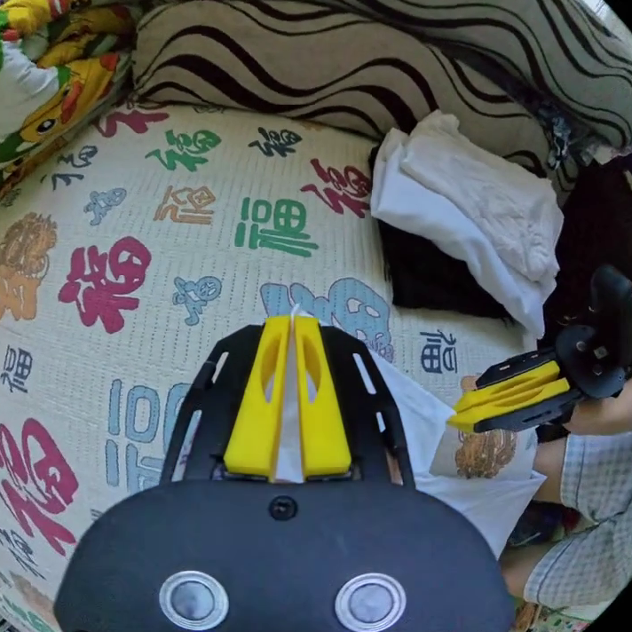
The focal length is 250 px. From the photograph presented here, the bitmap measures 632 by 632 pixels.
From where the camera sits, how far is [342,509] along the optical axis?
1.84 inches

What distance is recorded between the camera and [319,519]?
44 millimetres

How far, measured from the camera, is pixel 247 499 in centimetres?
4.6

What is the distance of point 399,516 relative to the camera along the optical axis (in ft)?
0.148

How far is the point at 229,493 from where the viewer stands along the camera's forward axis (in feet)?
0.154

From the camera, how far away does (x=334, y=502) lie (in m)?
0.048

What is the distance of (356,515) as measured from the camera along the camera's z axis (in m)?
0.046

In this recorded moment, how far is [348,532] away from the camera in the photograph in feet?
0.137

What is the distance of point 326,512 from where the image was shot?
46mm
